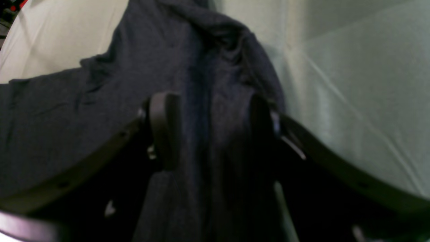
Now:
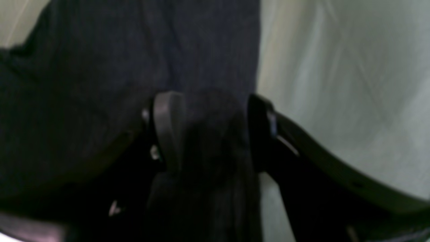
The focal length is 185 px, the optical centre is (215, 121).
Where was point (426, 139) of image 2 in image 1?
out of view
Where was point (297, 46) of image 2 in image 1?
hidden
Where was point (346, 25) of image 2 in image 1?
[350, 102]
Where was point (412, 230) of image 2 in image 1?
on the gripper
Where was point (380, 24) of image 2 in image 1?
[390, 94]
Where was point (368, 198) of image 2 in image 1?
on the gripper
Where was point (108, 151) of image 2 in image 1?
on the gripper
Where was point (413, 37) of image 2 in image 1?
out of view
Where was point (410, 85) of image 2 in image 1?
out of view
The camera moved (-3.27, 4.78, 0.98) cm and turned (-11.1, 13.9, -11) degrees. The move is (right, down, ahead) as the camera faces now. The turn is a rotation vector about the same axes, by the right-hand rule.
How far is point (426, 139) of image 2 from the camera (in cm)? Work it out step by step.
In image 1: out of view, so can't triangulate
Depth by eye ≈ 12.0 cm
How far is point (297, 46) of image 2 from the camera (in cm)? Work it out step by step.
In image 1: hidden, so can't triangulate
Depth by eye ≈ 13.9 cm
